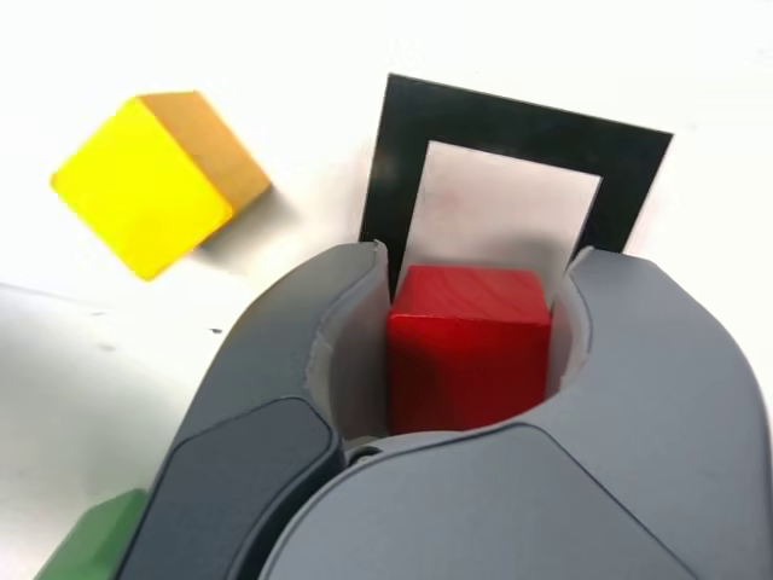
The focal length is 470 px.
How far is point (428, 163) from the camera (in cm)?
16.4
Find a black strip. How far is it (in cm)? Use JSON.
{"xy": [423, 111], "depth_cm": 15.7}
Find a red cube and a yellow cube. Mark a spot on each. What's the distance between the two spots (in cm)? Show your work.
Red cube: at (468, 331), depth ≈ 11.3 cm
Yellow cube: at (164, 174), depth ≈ 13.0 cm
Gap across the image ≈ 9.1 cm
Depth gap = 13.0 − 11.3 = 1.7 cm
Distance = √(gap across the image² + depth gap²) = √(9.1² + 1.7²) = 9.3 cm
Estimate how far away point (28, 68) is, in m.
0.159
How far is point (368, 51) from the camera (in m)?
0.150
